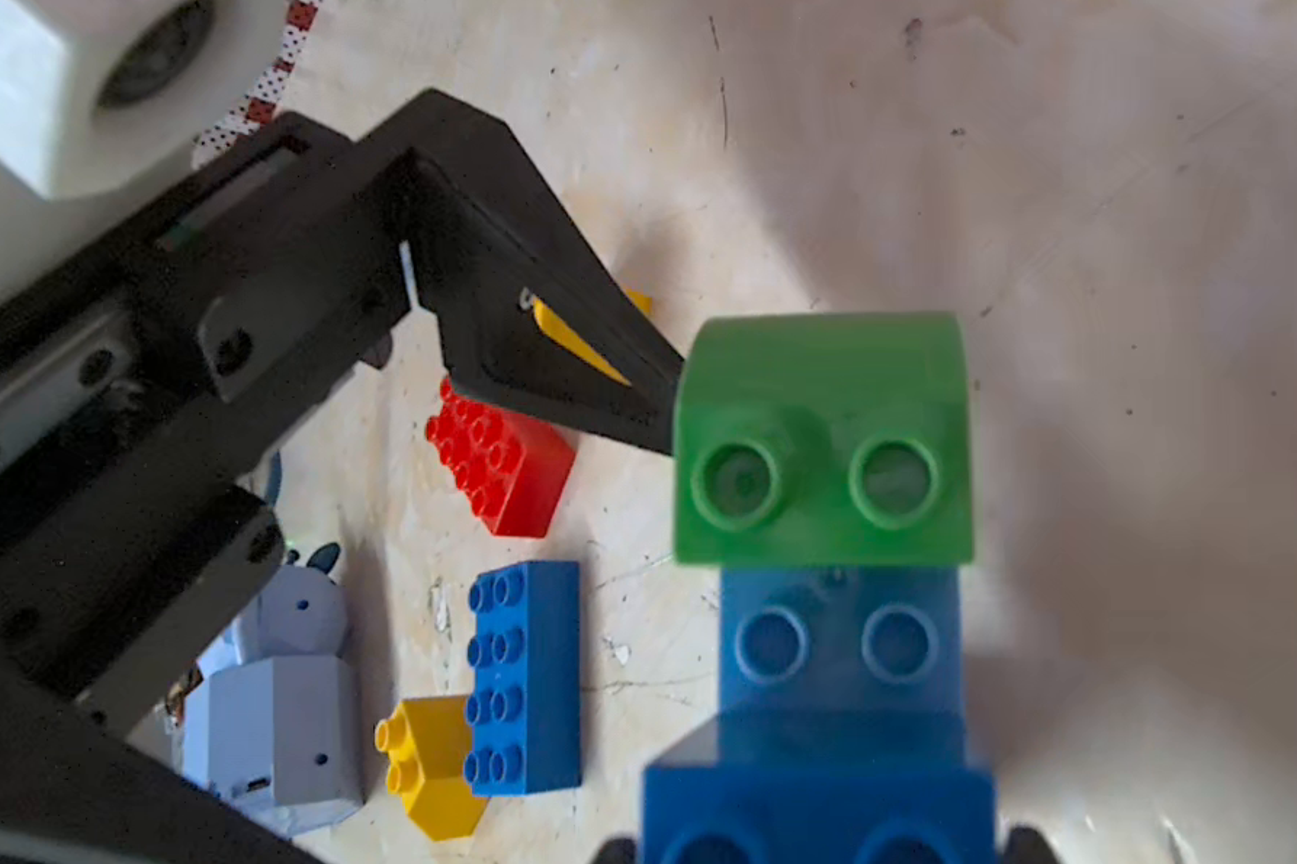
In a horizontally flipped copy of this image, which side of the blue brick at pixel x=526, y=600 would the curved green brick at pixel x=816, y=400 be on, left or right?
left
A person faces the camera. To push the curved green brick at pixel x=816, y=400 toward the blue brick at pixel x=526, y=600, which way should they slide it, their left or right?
right
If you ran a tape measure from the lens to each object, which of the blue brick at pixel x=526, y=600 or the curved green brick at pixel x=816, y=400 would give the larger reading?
the blue brick
